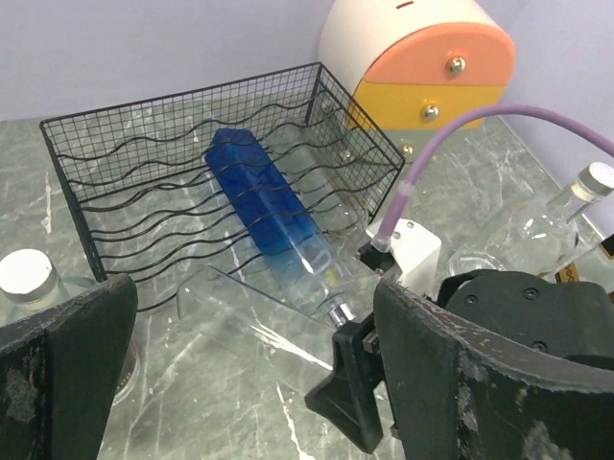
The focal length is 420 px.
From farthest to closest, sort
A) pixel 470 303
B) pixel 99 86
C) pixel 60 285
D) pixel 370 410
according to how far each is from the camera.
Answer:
pixel 99 86 → pixel 370 410 → pixel 60 285 → pixel 470 303

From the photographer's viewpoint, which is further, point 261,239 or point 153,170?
point 153,170

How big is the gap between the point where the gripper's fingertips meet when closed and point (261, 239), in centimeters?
37.5

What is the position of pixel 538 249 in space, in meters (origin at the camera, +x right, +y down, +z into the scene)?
(0.266, 0.023, 0.500)

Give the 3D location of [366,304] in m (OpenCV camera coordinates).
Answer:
(0.077, 0.098, 0.555)

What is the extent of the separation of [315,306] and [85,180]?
1.201 feet

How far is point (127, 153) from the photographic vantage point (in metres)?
0.604

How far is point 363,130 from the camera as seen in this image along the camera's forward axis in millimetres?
562

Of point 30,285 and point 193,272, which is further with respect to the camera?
point 193,272

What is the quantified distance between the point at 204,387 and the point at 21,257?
10.42 inches

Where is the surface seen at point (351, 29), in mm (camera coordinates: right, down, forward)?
(60, -273, 569)

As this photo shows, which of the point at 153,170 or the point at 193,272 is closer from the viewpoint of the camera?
the point at 193,272

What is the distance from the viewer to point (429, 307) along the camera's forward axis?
115 mm

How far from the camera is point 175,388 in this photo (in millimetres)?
442

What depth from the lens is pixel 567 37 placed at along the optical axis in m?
0.769

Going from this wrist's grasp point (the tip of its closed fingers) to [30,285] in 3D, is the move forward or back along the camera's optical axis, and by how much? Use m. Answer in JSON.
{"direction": "forward", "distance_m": 0.094}

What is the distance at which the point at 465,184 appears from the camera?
2.386ft

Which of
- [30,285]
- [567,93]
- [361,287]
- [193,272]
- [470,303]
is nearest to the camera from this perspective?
[470,303]

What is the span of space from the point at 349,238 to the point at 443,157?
10.72 inches

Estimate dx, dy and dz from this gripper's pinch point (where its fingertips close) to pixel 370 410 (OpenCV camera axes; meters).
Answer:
(0.064, 0.111, 0.152)

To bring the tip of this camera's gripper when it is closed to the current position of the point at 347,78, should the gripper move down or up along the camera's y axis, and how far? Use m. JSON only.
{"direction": "up", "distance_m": 0.222}

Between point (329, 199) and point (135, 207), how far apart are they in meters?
0.282

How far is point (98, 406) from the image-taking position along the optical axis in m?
0.109

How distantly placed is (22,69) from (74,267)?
0.302m

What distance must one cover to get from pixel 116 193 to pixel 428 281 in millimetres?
449

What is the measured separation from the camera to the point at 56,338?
0.279 feet

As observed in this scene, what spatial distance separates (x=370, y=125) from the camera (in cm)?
58.5
